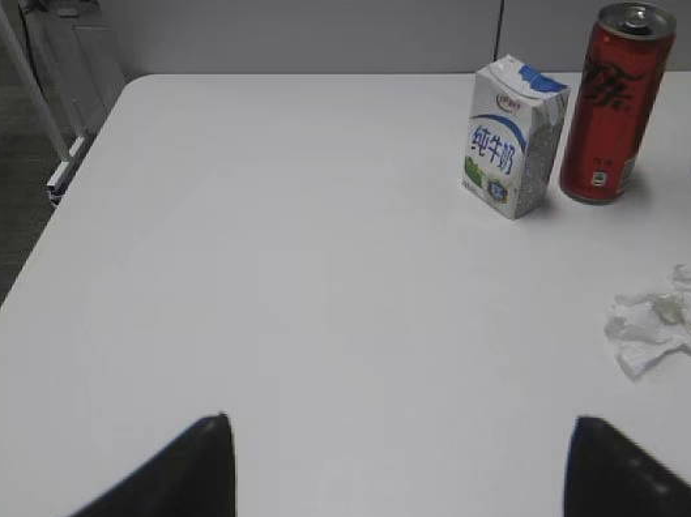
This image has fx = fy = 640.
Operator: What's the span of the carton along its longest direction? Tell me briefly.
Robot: The length of the carton is about 11.3 centimetres.
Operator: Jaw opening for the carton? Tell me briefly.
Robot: Width-wise, the carton comes in at 7.1 centimetres.
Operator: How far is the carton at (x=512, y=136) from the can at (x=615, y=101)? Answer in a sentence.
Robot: Measured point to point, the carton and the can are 7.6 centimetres apart.
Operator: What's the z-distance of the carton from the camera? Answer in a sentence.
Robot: From the look of it, the carton is 48.1 centimetres from the camera.
